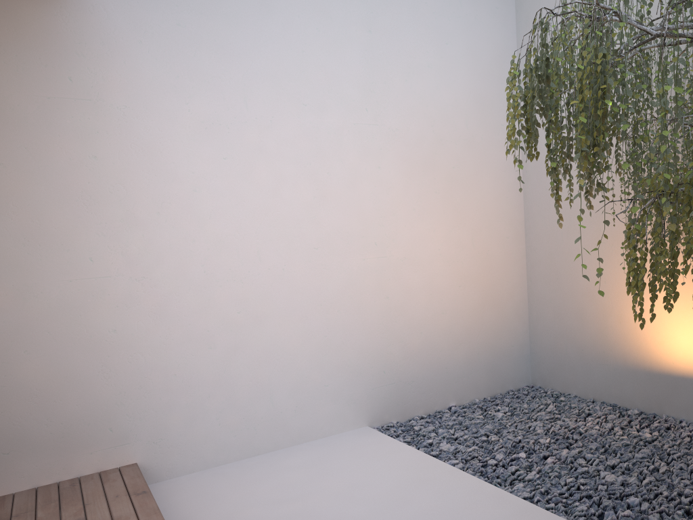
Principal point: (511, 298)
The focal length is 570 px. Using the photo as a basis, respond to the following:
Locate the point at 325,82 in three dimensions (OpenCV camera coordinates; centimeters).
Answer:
(-116, -135, 356)

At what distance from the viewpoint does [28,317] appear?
271 cm

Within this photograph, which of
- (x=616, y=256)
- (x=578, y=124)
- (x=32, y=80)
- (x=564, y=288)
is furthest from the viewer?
(x=564, y=288)

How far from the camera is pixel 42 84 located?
2.70 meters

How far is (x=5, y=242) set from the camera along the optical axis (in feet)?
8.67

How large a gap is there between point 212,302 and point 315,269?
0.61 m

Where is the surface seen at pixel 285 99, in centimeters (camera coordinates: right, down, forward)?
(-135, -119, 341)

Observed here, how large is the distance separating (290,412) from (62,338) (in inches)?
48.4

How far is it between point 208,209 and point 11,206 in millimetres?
828

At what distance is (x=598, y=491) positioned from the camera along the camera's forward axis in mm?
2703

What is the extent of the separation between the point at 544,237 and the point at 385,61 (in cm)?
171

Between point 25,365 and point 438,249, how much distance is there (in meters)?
2.38

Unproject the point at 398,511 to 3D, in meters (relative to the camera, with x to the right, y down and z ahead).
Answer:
(-0.47, 0.95, 2.55)

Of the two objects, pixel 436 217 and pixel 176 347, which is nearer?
pixel 176 347

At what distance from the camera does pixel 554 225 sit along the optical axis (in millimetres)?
4368

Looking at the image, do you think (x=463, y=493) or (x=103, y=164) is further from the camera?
(x=103, y=164)

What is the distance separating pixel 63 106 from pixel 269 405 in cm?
186

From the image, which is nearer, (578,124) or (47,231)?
(578,124)

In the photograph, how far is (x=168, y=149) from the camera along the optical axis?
304 centimetres

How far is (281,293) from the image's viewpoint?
3445mm

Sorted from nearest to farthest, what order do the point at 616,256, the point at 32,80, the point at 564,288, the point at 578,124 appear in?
the point at 578,124
the point at 32,80
the point at 616,256
the point at 564,288

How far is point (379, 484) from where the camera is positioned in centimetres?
286

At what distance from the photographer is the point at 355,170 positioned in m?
3.71
